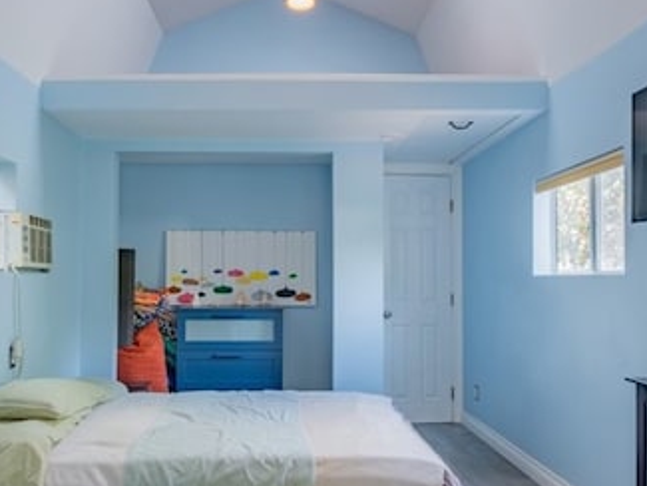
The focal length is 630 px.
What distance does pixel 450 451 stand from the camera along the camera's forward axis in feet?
14.3

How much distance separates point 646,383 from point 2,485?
233 cm

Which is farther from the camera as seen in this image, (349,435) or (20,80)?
(20,80)

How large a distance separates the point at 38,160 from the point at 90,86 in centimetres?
52

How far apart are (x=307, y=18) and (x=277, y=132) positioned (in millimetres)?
1591

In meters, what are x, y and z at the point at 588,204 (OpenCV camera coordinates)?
(1.37, -0.20, 3.41)

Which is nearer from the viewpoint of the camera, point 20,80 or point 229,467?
point 229,467

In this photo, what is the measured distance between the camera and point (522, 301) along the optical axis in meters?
4.02

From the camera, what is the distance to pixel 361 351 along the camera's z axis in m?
4.46

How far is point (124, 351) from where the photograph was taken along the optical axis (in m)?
4.59

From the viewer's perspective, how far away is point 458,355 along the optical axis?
17.2 feet

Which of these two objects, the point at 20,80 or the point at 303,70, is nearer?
the point at 20,80

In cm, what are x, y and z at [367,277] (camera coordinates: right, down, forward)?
(30, 25, 452)

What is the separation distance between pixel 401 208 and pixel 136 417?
9.96 ft

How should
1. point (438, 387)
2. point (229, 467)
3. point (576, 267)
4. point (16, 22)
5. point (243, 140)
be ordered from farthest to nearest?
point (438, 387), point (243, 140), point (576, 267), point (16, 22), point (229, 467)

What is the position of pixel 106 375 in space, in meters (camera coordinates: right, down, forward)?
(-1.53, 0.93, 4.31)

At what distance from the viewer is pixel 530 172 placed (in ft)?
12.8

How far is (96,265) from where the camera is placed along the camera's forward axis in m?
4.31

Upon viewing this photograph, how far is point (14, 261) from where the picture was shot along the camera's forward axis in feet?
10.4

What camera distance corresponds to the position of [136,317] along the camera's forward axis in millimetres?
4908

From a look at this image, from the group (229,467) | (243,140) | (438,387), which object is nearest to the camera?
(229,467)

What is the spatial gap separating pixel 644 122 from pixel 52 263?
316 centimetres

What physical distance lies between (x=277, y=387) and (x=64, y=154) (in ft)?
7.40
